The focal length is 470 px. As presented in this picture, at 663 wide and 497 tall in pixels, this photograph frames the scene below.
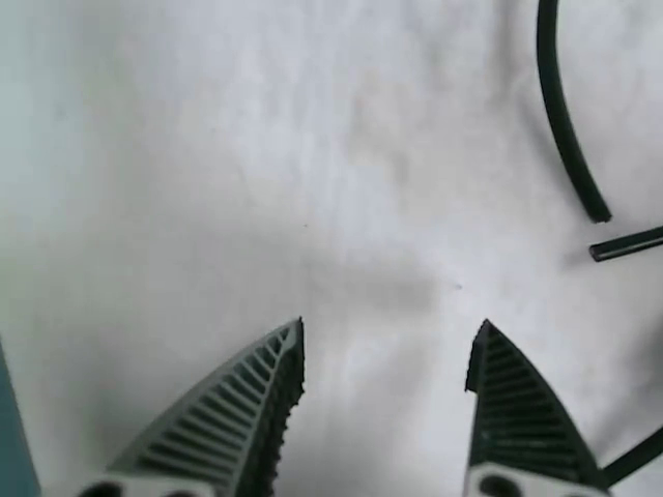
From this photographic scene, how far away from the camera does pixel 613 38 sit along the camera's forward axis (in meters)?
0.123

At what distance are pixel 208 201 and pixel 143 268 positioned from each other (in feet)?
0.108

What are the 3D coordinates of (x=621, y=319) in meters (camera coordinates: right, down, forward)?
(0.080, 0.019, 0.131)

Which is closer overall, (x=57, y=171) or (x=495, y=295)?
(x=495, y=295)

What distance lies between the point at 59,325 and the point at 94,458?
0.050 m

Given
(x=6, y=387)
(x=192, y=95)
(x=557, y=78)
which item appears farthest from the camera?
(x=6, y=387)

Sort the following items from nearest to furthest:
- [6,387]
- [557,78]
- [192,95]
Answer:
[557,78], [192,95], [6,387]

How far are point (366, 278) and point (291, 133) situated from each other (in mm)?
50

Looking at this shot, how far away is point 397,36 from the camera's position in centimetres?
13.3

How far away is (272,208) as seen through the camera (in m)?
0.146

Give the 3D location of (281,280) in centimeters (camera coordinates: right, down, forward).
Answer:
(-1.6, 1.0, 14.8)

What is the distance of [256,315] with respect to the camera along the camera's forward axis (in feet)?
0.495

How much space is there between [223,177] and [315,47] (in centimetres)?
4.8

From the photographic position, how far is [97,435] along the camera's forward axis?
0.167m

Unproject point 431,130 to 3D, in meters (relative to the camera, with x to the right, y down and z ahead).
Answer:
(0.028, -0.034, 0.134)

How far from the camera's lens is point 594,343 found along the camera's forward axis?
13.3 cm

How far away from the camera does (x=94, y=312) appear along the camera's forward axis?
162 mm

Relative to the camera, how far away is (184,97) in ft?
0.481

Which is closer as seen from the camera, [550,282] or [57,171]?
[550,282]

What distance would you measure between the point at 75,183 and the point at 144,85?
0.134 ft

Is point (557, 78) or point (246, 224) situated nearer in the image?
point (557, 78)

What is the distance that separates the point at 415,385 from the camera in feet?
0.471
